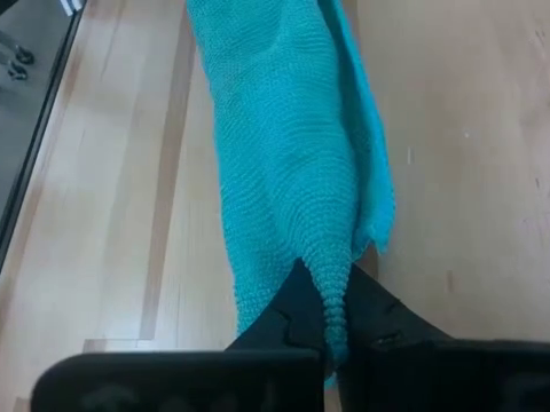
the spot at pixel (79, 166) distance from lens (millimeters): 216
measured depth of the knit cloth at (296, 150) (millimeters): 115
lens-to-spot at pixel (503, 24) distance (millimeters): 132
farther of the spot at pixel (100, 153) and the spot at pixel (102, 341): spot at pixel (100, 153)
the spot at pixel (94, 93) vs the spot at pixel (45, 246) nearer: spot at pixel (45, 246)
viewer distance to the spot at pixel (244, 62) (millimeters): 142
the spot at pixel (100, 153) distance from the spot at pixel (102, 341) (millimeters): 104
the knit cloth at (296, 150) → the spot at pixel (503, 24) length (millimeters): 92
